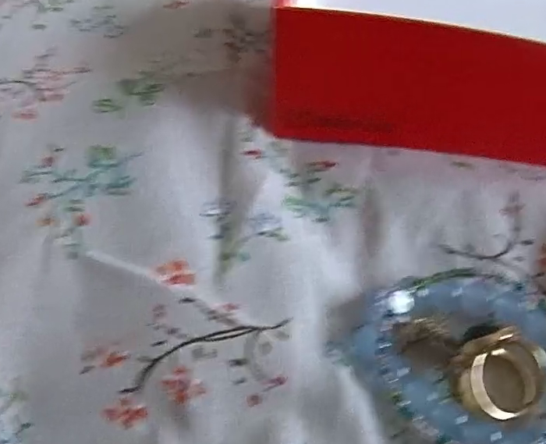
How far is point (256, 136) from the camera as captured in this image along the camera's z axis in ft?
0.71

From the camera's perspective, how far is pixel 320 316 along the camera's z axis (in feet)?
0.57

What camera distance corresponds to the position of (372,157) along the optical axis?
214mm

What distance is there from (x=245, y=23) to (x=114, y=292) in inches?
5.80

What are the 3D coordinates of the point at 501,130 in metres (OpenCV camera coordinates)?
(0.085, -0.037, 0.203)

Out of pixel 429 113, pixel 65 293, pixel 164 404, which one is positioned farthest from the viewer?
pixel 429 113

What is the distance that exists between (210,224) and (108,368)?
5.8 centimetres

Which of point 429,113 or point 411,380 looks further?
point 429,113

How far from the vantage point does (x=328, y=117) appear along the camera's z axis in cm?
21.0

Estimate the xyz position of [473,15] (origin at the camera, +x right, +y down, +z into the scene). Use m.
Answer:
(0.081, -0.089, 0.219)

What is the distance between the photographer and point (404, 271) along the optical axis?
184 millimetres

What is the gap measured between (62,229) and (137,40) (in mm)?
107

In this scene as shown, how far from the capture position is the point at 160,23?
26.1 cm

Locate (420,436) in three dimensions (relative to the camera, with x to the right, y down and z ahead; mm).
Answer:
(41, 61, 151)

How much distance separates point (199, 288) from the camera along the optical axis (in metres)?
0.18

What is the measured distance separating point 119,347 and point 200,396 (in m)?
0.03

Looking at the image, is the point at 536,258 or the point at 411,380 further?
the point at 536,258

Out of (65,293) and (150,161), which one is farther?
(150,161)

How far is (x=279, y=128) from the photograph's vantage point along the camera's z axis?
0.22m

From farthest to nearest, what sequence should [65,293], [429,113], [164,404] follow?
1. [429,113]
2. [65,293]
3. [164,404]

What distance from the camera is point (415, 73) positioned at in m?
0.19

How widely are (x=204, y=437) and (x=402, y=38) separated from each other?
5.42 inches

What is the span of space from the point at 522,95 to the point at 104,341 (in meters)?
0.16
